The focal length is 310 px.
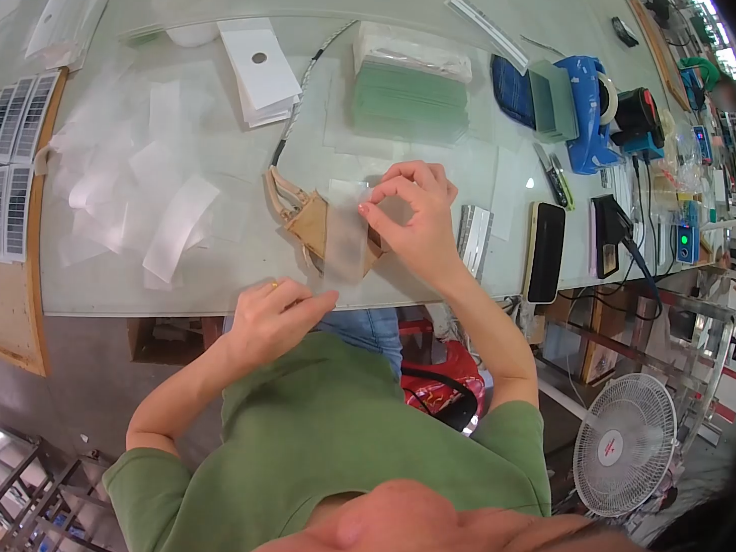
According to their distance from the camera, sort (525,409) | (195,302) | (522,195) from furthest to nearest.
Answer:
(522,195) > (195,302) > (525,409)

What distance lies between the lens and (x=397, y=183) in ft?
0.990

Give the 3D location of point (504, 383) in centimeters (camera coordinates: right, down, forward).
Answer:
(18.6, 14.1, 36.5)

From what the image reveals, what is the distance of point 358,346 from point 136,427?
0.362 metres

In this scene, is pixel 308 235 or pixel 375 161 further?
pixel 375 161

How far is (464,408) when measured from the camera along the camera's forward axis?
92.3 cm

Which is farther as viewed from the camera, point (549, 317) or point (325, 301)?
point (549, 317)

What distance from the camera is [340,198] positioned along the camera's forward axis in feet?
1.054

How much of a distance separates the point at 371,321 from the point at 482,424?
266mm

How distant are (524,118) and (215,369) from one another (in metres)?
0.563

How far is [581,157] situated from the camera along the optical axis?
1.388ft

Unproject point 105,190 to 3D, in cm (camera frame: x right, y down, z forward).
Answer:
(-29.4, -10.0, 24.7)

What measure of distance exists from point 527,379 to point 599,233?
1.125 ft

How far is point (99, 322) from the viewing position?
88.1 cm

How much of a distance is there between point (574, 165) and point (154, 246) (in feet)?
2.195

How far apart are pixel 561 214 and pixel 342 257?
37.6 cm

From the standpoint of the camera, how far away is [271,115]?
0.311 m

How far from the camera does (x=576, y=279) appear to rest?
49.2 centimetres

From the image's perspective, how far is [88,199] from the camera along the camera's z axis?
0.764 feet

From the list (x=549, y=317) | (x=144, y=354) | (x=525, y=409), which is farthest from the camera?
(x=549, y=317)

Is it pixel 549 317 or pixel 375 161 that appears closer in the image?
pixel 375 161

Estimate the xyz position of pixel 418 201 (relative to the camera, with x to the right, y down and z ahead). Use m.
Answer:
(0.050, -0.072, 0.293)

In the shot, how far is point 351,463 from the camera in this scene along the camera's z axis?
0.246 metres
